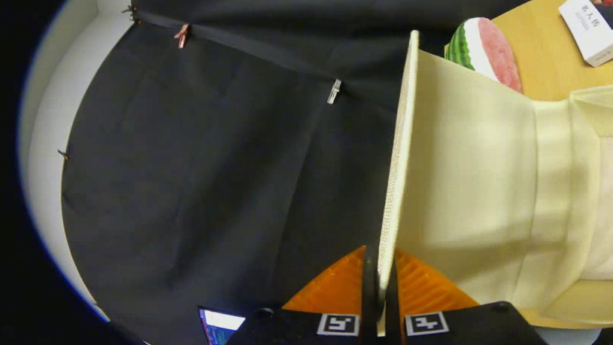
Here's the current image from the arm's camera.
<question>I want to know how far the light wooden table at x=548, y=55 is from the camera. Use mm.</question>
<answer>about 254 millimeters</answer>
<question>Which of the watermelon-slice cushion at x=488, y=49 and pixel x=346, y=285 is the camera farther from?</question>
<answer>the watermelon-slice cushion at x=488, y=49</answer>
<question>Quick one: depth of pixel x=276, y=222? Use mm.</question>
<answer>about 838 millimeters</answer>
